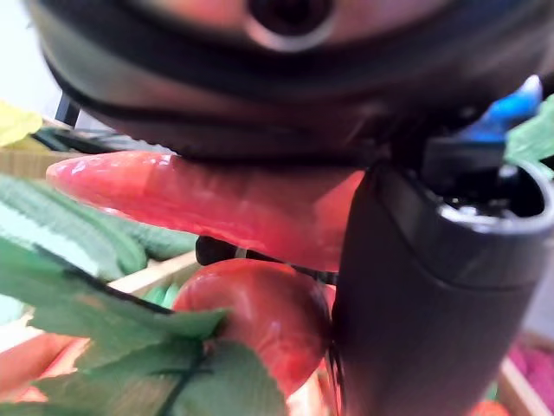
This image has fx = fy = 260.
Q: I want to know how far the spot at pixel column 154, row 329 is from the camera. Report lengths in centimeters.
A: The distance between the lens and the spot at pixel column 154, row 329 is 7.9 cm.
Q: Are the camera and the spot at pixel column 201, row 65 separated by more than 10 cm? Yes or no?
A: no
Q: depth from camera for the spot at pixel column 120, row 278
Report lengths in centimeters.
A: From where the picture was taken, the spot at pixel column 120, row 278 is about 22.5 cm away.
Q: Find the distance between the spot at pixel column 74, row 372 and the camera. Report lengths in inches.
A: From the viewpoint of this photo, the spot at pixel column 74, row 372 is 3.1 in away.
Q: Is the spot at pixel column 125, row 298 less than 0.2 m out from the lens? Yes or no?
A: yes
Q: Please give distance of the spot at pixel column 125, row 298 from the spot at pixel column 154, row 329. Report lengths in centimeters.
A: Going straight from the spot at pixel column 125, row 298 to the spot at pixel column 154, row 329 covers 1.6 cm.
